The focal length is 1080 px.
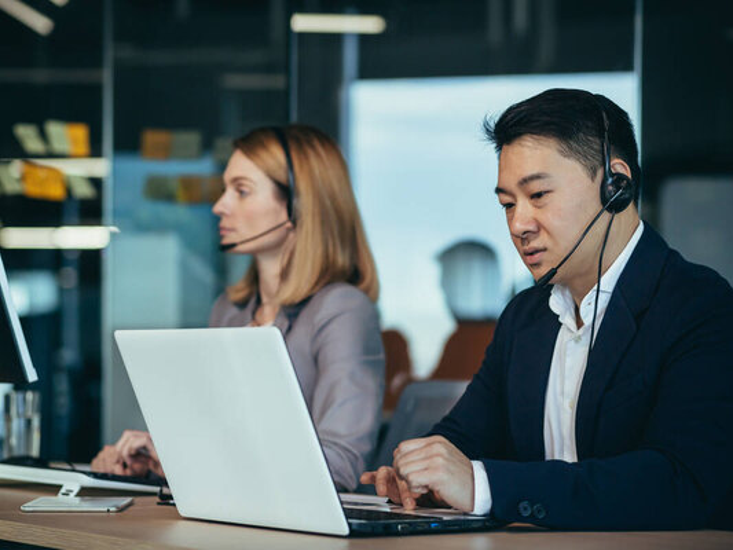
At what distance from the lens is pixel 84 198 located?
180 inches

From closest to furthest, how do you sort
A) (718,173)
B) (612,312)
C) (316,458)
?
(316,458) → (612,312) → (718,173)

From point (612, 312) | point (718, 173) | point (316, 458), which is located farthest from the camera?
point (718, 173)

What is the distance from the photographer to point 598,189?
184cm

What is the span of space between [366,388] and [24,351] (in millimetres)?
794

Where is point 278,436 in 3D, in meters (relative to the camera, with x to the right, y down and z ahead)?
(-0.11, 0.21, 1.38)

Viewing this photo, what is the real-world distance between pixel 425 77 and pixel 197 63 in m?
0.99

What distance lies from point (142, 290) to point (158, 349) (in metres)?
3.15

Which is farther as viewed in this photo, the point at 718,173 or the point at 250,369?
the point at 718,173

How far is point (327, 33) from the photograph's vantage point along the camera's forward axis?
4561 millimetres

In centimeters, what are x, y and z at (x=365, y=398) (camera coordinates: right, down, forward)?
(0, 27, 237)

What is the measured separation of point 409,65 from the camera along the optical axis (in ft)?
14.7

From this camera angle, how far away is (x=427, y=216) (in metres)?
4.41

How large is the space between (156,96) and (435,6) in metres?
1.25

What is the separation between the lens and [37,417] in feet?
8.04

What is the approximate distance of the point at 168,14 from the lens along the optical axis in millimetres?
4661

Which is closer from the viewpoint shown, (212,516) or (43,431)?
(212,516)

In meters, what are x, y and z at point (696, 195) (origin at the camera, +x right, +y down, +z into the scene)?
(1.22, -0.29, 4.01)

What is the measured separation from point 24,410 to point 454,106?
8.16 ft

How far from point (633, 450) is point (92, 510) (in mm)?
864

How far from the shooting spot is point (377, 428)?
2391 mm

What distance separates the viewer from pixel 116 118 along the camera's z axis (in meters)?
4.62

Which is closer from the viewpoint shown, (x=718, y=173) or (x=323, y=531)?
(x=323, y=531)
